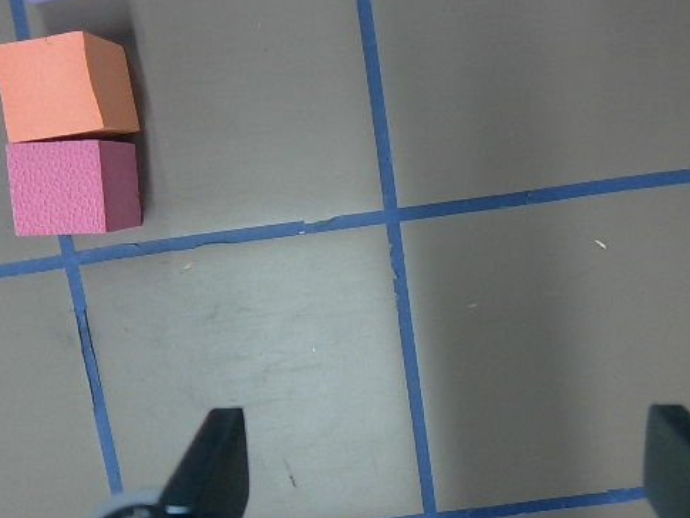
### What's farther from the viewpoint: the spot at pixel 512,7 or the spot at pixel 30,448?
the spot at pixel 30,448

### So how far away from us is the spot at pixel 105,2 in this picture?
about 47.7 centimetres

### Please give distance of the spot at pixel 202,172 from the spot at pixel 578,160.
about 26.9 centimetres

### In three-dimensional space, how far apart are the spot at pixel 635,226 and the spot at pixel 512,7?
about 17.7 centimetres

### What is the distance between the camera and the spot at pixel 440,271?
about 48.3 centimetres

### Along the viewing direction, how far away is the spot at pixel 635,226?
about 46.4 centimetres

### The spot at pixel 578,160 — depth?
about 46.1 centimetres

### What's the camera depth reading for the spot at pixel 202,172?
about 48.8 centimetres

